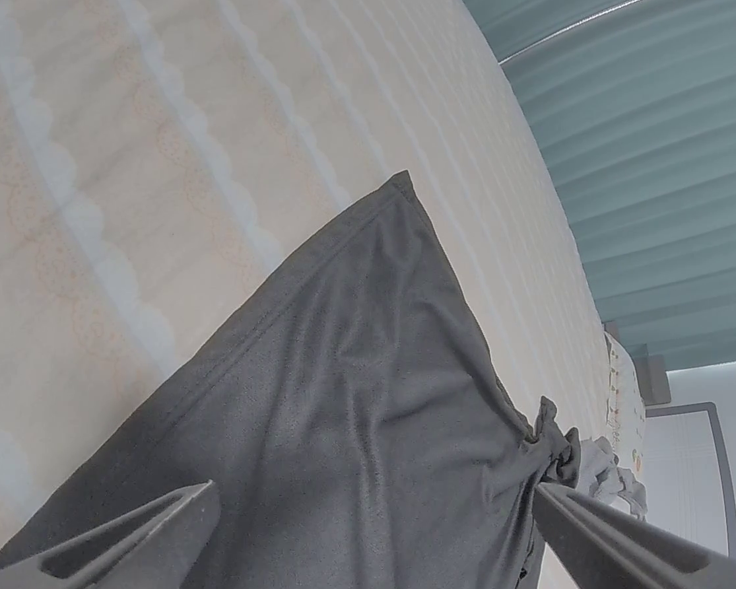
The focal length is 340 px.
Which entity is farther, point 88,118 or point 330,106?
point 330,106

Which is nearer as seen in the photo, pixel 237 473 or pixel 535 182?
pixel 237 473

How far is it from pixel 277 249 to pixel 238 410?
0.290ft

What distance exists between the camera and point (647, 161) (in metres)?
1.13

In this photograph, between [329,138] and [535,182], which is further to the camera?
[535,182]

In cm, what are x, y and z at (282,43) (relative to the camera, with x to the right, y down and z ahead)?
(-6.6, -19.5, 23.0)

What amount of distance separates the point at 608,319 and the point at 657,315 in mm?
252

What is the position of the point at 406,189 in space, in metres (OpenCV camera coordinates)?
(0.032, -0.088, 0.284)

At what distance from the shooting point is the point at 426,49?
0.47 meters

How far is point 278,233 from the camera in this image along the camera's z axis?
0.623 feet

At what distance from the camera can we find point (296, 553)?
141 millimetres

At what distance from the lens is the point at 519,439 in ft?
1.16

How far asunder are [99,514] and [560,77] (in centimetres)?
171.5

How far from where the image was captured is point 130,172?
0.443 feet

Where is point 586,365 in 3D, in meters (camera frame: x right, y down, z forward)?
(0.580, 0.179, 0.799)

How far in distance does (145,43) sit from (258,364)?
0.19 meters

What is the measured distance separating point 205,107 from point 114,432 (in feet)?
0.56

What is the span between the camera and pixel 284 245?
0.19 m

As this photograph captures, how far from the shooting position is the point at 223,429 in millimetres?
134

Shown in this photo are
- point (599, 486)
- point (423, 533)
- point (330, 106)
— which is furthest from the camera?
point (599, 486)

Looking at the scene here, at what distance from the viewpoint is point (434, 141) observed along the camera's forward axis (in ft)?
1.24

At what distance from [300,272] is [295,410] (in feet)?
0.24

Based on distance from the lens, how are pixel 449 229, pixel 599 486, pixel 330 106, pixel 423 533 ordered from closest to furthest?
pixel 423 533
pixel 330 106
pixel 449 229
pixel 599 486
